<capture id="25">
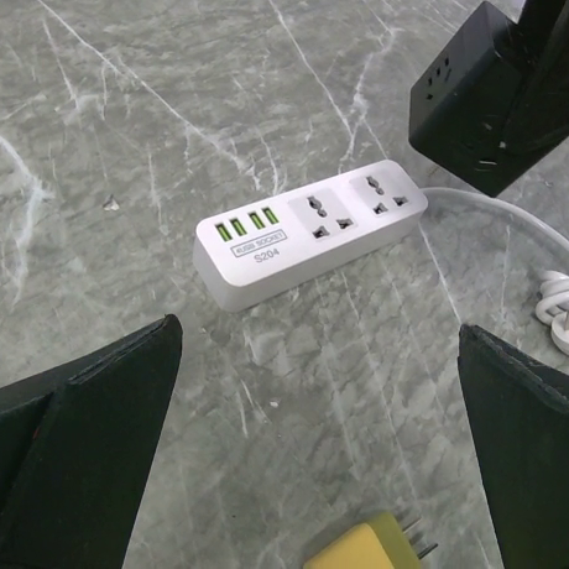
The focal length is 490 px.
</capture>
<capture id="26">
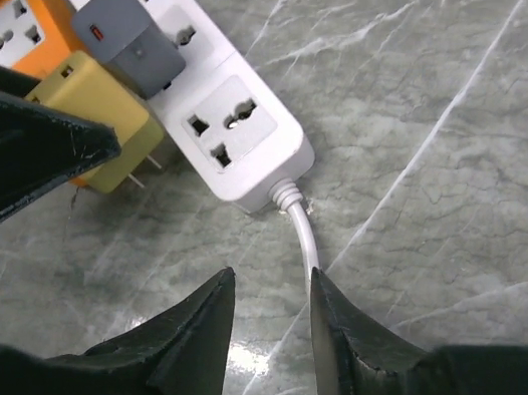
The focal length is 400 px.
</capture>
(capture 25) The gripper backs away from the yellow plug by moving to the left.
